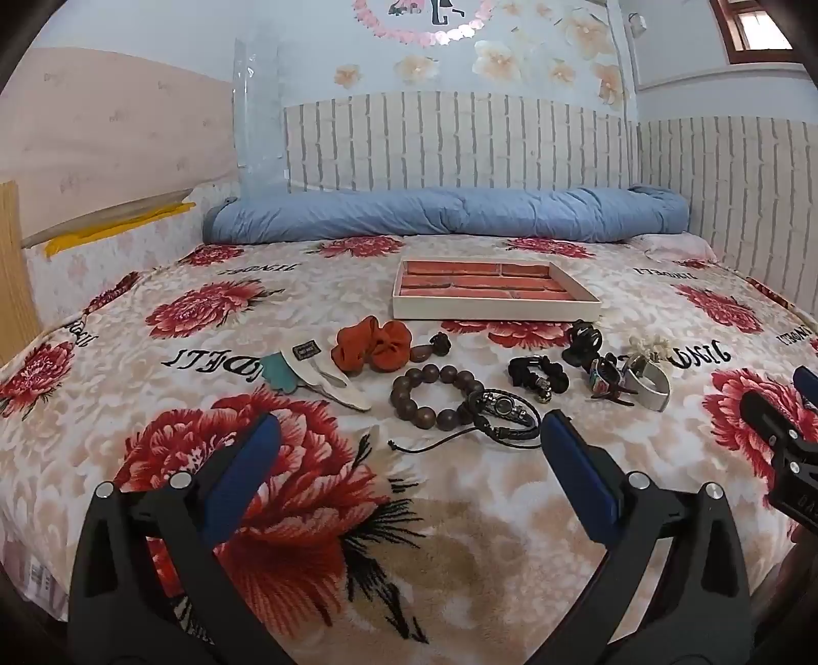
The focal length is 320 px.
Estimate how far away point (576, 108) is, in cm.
113.4
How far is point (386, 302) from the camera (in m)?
0.52
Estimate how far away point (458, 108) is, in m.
1.20
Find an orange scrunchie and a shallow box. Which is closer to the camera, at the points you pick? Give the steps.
Orange scrunchie: pixel (362, 342), depth: about 32.8 cm
Shallow box: pixel (464, 289), depth: about 57.0 cm
Comparison: 32.8 < 57.0
Closer: orange scrunchie
